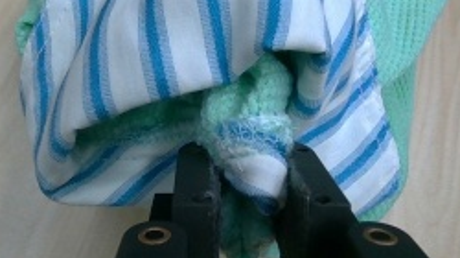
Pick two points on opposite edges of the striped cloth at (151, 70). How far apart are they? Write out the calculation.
Actual size ≈ 9.3 cm
Edges: (21, 70), (376, 70)
Apparent size = 376 - 21 = 355 px
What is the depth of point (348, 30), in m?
0.093
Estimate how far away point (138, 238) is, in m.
0.070
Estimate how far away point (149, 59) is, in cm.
8.6
